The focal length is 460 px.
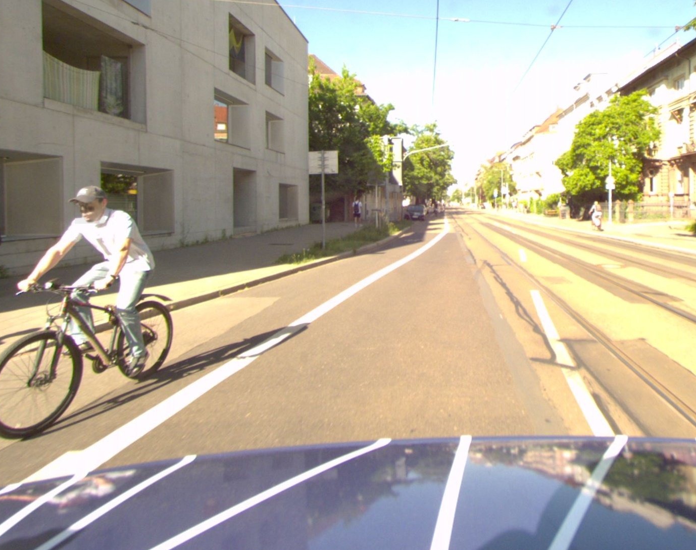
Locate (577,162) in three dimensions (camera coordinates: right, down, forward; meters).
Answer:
(18.73, -8.99, 33.93)

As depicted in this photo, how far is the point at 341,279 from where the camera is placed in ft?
37.7

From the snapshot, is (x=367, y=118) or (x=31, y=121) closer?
(x=31, y=121)

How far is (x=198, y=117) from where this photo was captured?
60.2 ft

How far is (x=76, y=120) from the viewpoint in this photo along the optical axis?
13.1 metres

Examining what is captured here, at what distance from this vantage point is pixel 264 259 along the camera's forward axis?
14853 millimetres

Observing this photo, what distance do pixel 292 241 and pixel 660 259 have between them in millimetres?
14410

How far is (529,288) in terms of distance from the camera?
27.0 feet

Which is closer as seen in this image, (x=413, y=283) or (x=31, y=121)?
(x=413, y=283)

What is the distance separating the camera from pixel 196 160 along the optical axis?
18.2 meters

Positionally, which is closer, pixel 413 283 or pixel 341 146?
pixel 413 283

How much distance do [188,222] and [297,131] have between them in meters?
12.8

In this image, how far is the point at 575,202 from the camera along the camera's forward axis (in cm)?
4016

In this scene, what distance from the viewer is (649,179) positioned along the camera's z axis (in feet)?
108

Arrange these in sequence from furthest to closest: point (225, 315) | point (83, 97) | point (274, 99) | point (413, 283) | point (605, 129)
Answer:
point (605, 129) > point (274, 99) > point (83, 97) > point (413, 283) > point (225, 315)

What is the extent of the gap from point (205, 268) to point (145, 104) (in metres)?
5.99

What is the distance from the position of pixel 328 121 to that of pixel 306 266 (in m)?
24.7

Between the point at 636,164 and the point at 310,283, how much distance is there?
116 ft

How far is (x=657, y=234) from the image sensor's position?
19816mm

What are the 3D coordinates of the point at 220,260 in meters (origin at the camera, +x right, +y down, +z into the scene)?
(-3.50, -0.52, 15.01)

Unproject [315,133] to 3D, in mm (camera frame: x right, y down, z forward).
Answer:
(-2263, -10848, 35872)

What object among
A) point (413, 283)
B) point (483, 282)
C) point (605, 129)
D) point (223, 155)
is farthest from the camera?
point (605, 129)

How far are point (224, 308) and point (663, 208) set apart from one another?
36587 millimetres
